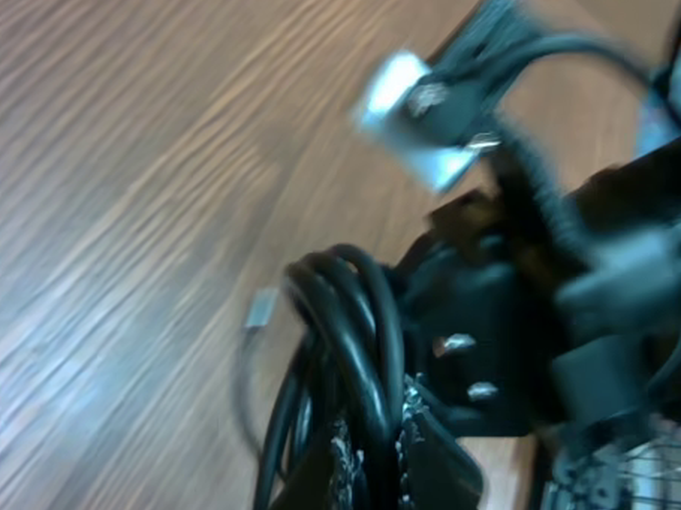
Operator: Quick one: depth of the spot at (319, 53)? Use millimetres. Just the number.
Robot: 439
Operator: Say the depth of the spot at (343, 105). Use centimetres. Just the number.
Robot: 43.0
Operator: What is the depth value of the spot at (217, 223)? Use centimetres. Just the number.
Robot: 34.8
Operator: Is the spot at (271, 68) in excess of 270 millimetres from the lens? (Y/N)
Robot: Y
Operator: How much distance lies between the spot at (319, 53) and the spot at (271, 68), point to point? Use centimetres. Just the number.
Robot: 5.3
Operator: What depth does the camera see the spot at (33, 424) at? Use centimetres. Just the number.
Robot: 27.0
